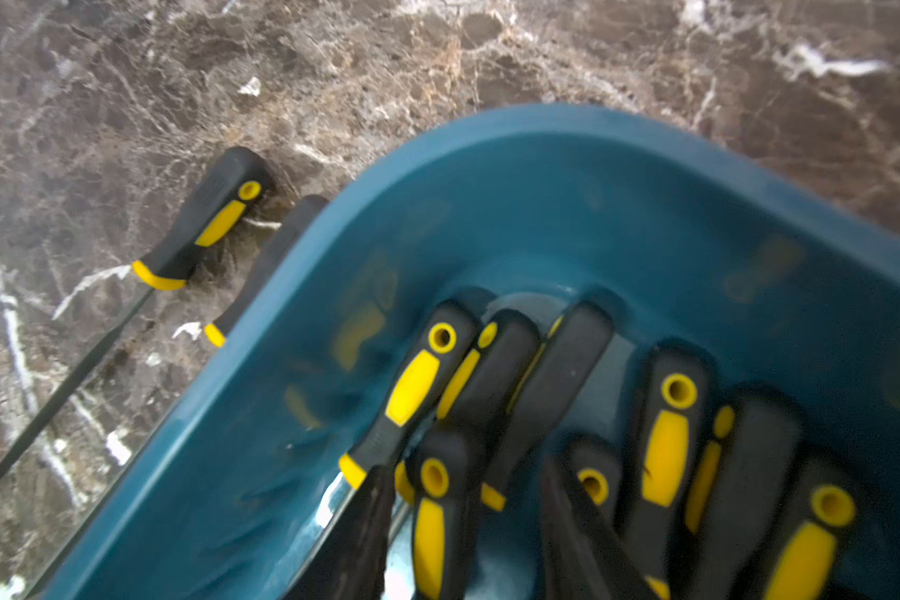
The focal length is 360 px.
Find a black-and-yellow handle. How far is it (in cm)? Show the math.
Position in the image: (239, 178)
Opposite edges: (146, 283), (259, 156)
Apparent span = √((259 - 146)² + (283 - 156)²) = 170 px
Physical span ≈ 6.2 cm
Distance from the camera = focal length · physical span / apparent span = 360 · 6.2 / 170 = 13.1 cm
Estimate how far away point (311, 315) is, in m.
0.073
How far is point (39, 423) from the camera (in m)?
0.147
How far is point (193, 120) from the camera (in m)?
0.161
